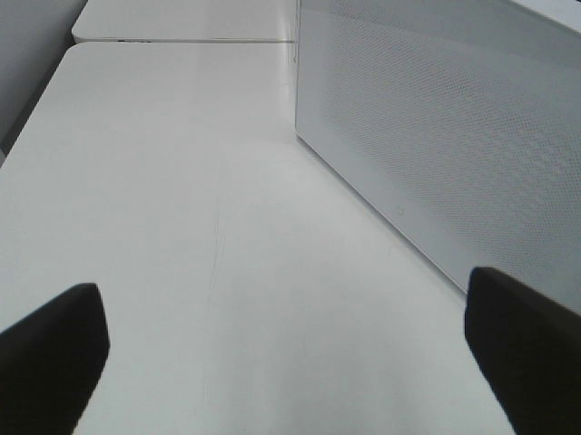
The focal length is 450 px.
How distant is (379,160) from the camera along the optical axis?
1.384ft

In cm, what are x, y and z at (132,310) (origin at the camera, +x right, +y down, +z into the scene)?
(-13.4, 9.7, 38.8)

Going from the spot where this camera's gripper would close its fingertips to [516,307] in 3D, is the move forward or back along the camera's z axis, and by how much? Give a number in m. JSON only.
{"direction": "back", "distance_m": 0.022}

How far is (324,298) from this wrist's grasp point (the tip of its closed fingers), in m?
0.28

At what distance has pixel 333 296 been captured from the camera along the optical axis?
0.40m

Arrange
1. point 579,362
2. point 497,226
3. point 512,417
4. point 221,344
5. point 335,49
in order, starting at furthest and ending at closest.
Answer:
point 335,49, point 221,344, point 497,226, point 512,417, point 579,362

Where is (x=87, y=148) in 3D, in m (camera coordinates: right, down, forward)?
(-0.236, -0.058, 0.528)

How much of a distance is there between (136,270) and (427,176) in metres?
0.27

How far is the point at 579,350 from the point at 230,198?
1.353 ft

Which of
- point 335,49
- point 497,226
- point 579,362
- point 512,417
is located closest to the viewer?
point 579,362

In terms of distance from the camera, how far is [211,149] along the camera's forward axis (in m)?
0.53

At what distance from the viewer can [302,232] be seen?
446mm

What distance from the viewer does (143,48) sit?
680 mm

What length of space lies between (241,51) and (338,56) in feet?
0.99

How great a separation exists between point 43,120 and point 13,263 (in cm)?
21.8

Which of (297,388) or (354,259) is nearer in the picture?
(297,388)

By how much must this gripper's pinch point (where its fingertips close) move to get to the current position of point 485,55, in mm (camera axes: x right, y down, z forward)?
(122, -120, 160)

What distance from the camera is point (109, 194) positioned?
1.573 feet

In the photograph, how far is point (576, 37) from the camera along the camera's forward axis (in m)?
0.23

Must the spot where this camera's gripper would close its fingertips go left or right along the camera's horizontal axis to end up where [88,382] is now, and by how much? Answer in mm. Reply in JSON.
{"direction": "left", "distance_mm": 49}

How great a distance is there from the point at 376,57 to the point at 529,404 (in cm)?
31.5

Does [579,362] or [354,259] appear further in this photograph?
[354,259]

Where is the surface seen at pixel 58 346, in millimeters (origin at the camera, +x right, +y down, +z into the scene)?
(-50, 32, 98)

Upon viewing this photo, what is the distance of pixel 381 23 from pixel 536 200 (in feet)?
0.56

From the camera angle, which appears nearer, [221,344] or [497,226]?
[497,226]

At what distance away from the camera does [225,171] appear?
503mm

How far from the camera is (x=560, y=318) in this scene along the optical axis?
0.297 feet
